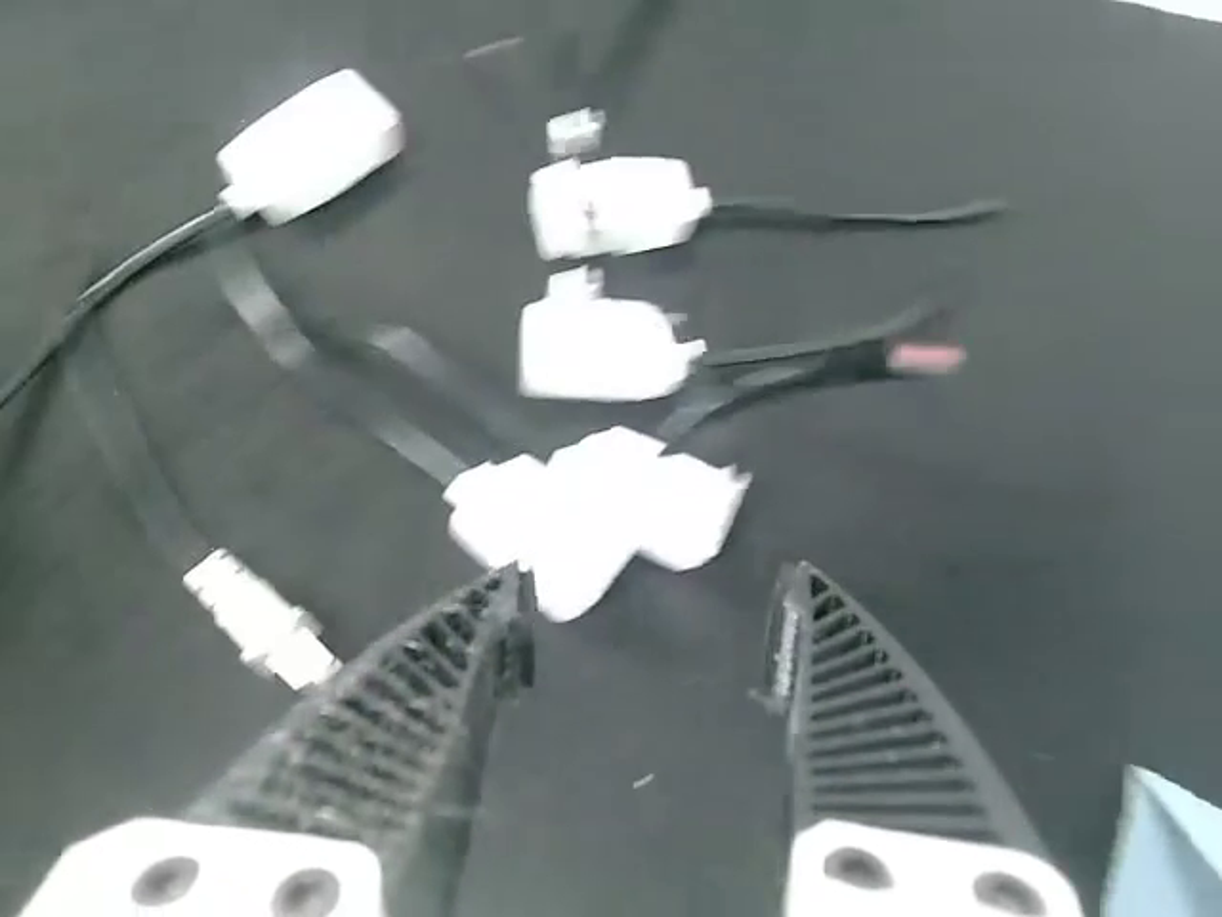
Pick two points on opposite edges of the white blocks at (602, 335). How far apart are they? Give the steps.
True span ≈ 5.7 cm
Endpoints: (518, 335), (676, 335)
Span in pixels = 676 - 518 = 158 px
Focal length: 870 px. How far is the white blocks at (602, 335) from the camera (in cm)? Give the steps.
Depth = focal length × true span / span in pixels = 870 × 5.7 / 158 = 31.4 cm
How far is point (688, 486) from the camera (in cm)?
28.1
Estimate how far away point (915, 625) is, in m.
0.294
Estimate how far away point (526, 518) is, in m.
0.277
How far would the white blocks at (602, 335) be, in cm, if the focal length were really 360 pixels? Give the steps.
Depth = focal length × true span / span in pixels = 360 × 5.7 / 158 = 13.0 cm
